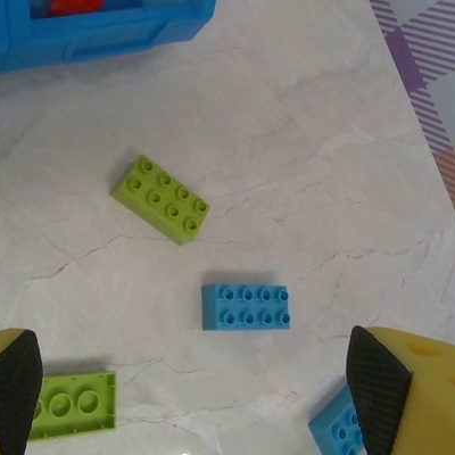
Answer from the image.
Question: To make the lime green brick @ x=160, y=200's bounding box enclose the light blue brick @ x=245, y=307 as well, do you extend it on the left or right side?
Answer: right

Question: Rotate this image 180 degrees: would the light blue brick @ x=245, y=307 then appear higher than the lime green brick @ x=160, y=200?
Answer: yes

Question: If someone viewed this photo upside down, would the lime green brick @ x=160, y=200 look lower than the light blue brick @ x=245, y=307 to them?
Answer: yes

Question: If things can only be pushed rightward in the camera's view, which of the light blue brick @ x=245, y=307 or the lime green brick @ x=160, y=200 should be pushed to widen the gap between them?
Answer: the light blue brick

